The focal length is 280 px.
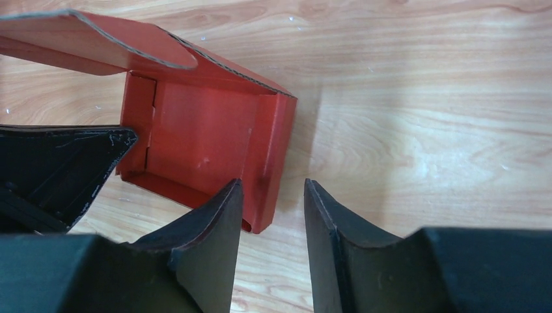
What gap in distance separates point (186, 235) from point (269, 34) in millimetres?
150

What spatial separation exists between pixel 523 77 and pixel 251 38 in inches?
6.03

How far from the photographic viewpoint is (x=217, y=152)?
198 millimetres

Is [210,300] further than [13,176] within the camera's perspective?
No

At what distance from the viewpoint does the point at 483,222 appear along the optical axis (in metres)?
0.143

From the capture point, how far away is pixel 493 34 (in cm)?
13.8

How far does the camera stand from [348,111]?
16.7 centimetres

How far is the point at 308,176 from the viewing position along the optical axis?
179 mm

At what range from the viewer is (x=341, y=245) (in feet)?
0.221

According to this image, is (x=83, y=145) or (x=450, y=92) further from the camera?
(x=83, y=145)

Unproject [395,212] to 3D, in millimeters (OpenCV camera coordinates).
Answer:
(70, 33, 159)

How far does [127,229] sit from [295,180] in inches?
6.46

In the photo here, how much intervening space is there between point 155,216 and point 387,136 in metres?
0.189

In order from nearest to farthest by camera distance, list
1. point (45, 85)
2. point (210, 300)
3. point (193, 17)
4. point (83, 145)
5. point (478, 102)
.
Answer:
point (210, 300), point (478, 102), point (83, 145), point (193, 17), point (45, 85)

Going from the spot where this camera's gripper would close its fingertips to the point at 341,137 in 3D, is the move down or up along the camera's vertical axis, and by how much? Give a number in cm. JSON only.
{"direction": "up", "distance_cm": 2.9}

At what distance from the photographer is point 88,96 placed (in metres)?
0.259

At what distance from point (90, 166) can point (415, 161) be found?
0.201 metres

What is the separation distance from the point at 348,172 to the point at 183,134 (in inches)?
4.88

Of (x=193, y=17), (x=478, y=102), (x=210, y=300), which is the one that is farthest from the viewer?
(x=193, y=17)

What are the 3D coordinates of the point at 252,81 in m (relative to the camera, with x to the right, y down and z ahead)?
(-0.011, -0.038, 0.147)

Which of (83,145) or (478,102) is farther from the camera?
(83,145)

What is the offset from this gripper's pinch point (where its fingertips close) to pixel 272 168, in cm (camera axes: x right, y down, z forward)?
(0.6, -1.0, 0.8)

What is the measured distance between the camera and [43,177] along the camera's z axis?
15.8 centimetres

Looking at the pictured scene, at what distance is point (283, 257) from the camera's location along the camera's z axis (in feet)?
0.615

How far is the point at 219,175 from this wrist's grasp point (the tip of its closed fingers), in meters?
0.059

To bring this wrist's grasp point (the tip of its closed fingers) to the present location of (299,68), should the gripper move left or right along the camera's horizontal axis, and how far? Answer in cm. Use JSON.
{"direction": "right", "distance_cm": 2.3}

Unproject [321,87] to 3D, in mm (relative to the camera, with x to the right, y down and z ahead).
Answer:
(30, -42, 173)
